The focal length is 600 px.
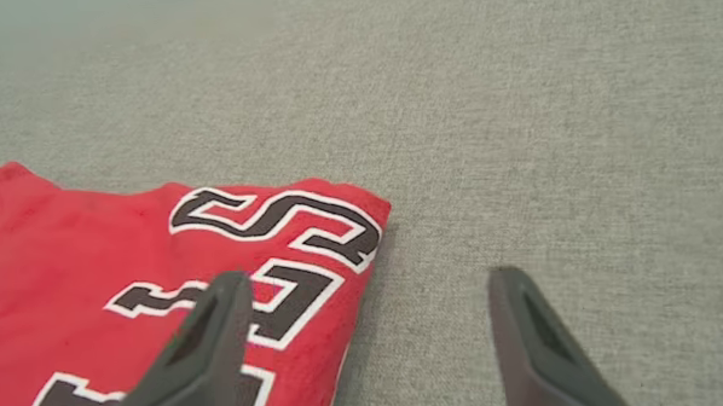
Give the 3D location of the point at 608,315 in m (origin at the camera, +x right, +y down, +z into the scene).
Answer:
(0.065, 0.030, 0.157)

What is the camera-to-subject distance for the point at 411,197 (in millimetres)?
209

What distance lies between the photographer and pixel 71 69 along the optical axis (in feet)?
1.318

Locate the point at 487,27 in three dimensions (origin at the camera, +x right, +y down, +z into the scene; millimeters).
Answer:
(58, -80, 280)

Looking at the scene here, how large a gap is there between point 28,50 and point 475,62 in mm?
378

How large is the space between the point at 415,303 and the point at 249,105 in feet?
0.504

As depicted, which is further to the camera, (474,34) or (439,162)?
(474,34)

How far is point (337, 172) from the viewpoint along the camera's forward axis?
0.230 metres

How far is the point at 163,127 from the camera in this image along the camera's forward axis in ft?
0.982

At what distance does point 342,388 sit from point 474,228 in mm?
66

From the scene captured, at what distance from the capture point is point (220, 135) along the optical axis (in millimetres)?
276

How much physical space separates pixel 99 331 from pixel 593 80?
19.0cm

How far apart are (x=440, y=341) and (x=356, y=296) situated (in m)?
0.028

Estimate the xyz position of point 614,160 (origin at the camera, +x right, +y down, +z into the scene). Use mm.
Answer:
(82, -14, 194)

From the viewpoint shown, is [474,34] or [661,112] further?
[474,34]

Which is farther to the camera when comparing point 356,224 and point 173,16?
point 173,16

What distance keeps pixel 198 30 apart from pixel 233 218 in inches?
9.77

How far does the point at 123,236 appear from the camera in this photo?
18.3cm

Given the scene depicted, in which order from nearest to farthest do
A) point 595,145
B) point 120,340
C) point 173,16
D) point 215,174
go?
point 120,340 → point 595,145 → point 215,174 → point 173,16

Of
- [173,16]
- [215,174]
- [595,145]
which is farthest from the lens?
[173,16]

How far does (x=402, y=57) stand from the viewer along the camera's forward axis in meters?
0.281

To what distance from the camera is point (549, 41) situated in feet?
0.835

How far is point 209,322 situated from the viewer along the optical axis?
0.093 metres
